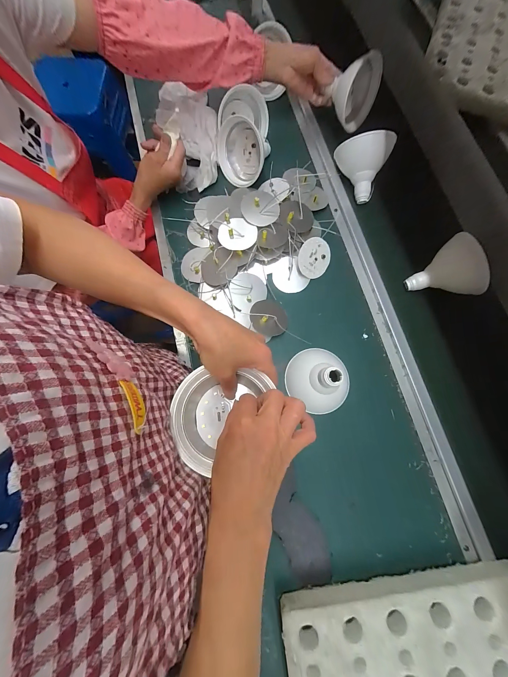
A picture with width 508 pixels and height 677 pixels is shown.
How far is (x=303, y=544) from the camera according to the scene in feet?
1.257

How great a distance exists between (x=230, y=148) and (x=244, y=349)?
1.621ft

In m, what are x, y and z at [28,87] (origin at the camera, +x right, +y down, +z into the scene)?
(-0.363, -0.403, 0.388)

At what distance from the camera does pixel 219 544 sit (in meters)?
0.180

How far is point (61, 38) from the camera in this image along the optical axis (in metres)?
0.405

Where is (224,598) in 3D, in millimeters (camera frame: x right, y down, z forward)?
(-21, 182, 169)

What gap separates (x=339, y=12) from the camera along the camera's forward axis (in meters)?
0.701

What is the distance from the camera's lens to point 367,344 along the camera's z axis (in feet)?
1.507

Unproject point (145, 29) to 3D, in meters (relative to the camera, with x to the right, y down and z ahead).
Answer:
(-0.180, -0.514, 0.402)

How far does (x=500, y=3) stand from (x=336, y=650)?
1.417 meters

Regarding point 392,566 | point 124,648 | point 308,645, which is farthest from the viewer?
point 392,566

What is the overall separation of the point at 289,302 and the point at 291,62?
479 mm

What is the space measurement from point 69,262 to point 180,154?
0.365m

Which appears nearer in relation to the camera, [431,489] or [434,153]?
[431,489]

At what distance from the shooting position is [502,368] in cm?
44.2

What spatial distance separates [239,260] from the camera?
460mm

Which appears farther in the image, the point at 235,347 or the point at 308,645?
the point at 308,645

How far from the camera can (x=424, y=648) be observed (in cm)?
32.2

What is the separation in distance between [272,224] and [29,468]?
0.476m

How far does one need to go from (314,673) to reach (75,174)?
2.825 feet

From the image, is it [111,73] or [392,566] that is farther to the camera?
[111,73]

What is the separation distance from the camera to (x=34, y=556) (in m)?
0.085

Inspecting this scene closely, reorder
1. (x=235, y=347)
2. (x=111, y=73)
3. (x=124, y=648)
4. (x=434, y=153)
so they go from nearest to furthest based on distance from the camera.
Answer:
(x=124, y=648) → (x=235, y=347) → (x=434, y=153) → (x=111, y=73)
